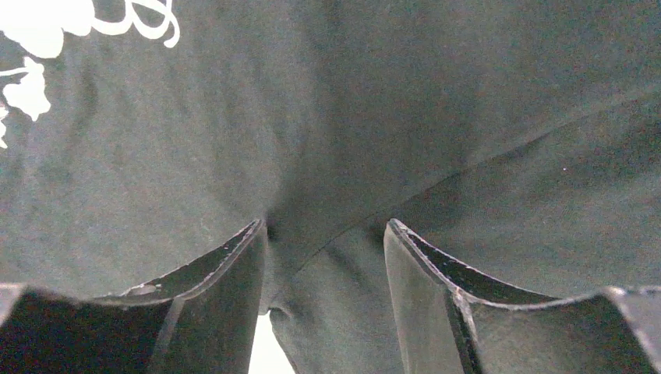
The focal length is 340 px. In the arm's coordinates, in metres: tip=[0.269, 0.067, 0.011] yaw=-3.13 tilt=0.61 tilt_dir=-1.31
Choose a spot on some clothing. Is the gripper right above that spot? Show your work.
Clothing: at (326, 117)
Where the gripper would land: (326, 222)
Error right in the picture ≈ 0.001 m
Error up in the picture ≈ 0.047 m
Picture right, in the arm's axes = (cos(yaw), sin(yaw)) = (cos(-3.13), sin(-3.13)) = (-1.000, -0.012)
Picture up, in the arm's axes = (-sin(yaw), cos(yaw)) = (0.012, -1.000)
Move = error right × picture right + error up × picture up = 0.001 × (-1.000, -0.012) + 0.047 × (0.012, -1.000) = (0.000, -0.047) m
Goal = tip + move = (0.269, 0.067) + (0.000, -0.047) = (0.269, 0.020) m
Distance to move = √(0.000² + (-0.047)²) = 0.047 m
Lined up (within 0.02 m)? 0.047 ≥ 0.02, so no
